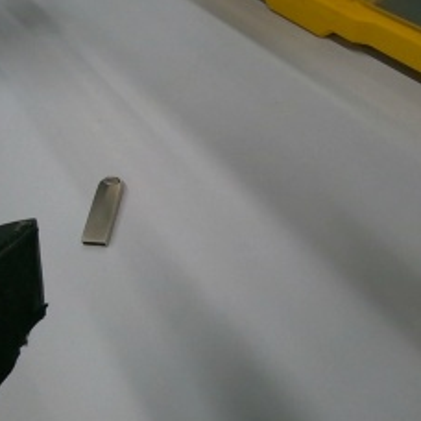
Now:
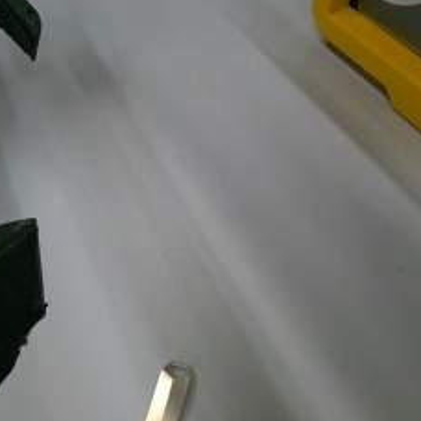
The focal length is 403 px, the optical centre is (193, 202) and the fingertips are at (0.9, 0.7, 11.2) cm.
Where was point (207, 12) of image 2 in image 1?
out of view
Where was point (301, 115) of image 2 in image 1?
[201, 22]
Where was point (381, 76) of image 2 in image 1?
out of view
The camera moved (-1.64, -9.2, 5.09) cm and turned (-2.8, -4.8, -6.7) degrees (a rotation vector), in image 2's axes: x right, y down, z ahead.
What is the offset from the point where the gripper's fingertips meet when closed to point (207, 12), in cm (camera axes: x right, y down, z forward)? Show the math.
Same point in image 1: out of view, so can't triangulate
Depth ≈ 29.8 cm
Right of the camera ≈ 1.1 cm
Down from the camera ≈ -14.2 cm
From the fingertips = (right, down, depth) − fingertips = (1.1, -14.2, 29.8) − (0.9, 0.7, 11.2) = (0.2, -14.9, 18.6) cm
Between the fingers? no
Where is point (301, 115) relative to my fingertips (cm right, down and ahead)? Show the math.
Same point in image 1: (201, 22)
Lens distortion: small
With the camera's turn undone = (201, 22) rotated by (2.8, 4.8, 6.7) degrees = (258, 1)
Parallax in y = 1 − 115 = -114 px
Pixels from centre = 1 − 202 = -201 px
Depth = (focal length × move down − pixels from centre × move ahead) ÷ parallax = (403 × (-9.2) − (-201) × 5.09) ÷ (-114) = (-3707.6 − (-1023.09)) ÷ (-114) = -2684.51 ÷ (-114) = 23.5 cm
Right of the camera = (x − centre x) × depth ÷ focal length = (301 − 193) × 23.5 ÷ 403 = 6.3 cm
Down from the camera = (y − centre y) × depth ÷ focal length = (115 − 202) × 23.5 ÷ 403 = -5.1 cm
From the fingertips = (right, down, depth) − fingertips = (6.3, -5.1, 23.5) − (0.9, 0.7, 11.2) = (5.4, -5.8, 12.3) cm
Between the fingers? no
